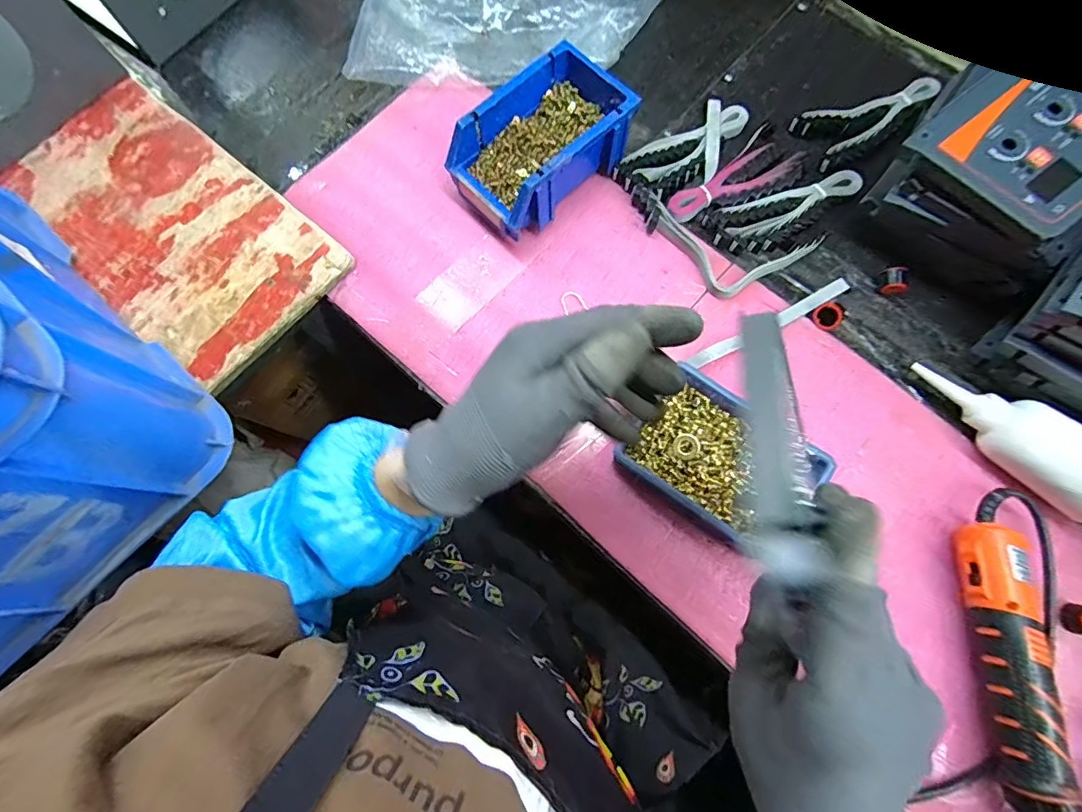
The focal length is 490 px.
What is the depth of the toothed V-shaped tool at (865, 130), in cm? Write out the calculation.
Edge pixels: (796, 138), (941, 82)
True size parallel to the image plane ~ 15.8 cm
Size in pixels = sqrt((941 - 796)**2 + (138 - 82)**2) = 155 px
Distance from the camera = focal length * true size / size in pixels = 490 * 15.8 / 155 = 49.9 cm
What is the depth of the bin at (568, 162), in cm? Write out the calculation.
Edge pixels: (467, 202), (615, 78)
True size parallel to the image plane ~ 18.2 cm
Size in pixels = sqrt((615 - 467)**2 + (202 - 78)**2) = 193 px
Distance from the camera = focal length * true size / size in pixels = 490 * 18.2 / 193 = 46.2 cm
